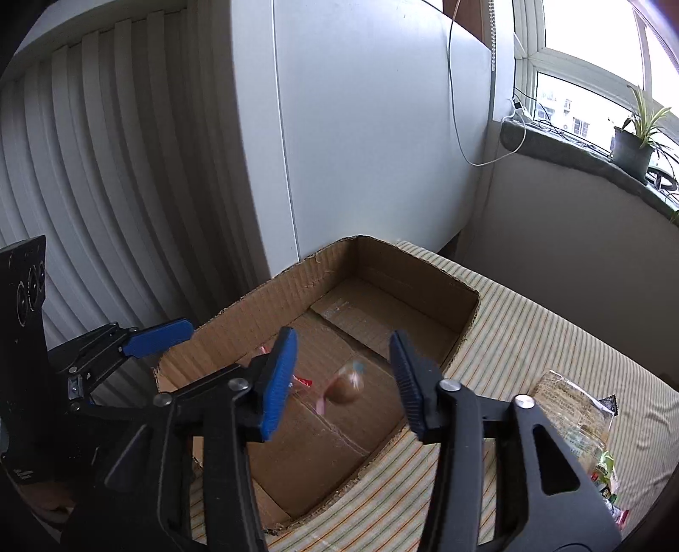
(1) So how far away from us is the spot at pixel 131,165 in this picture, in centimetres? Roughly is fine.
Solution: 20 cm or so.
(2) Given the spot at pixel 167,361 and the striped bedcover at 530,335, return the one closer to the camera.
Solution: That's the spot at pixel 167,361.
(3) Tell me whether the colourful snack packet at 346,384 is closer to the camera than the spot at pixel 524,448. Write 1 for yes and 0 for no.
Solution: 0
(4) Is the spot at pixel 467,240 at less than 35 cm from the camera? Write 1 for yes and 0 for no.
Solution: 0
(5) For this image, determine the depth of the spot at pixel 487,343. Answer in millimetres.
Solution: Its depth is about 243 mm.
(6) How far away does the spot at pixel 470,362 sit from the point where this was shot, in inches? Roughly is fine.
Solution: Depth: 9 in.
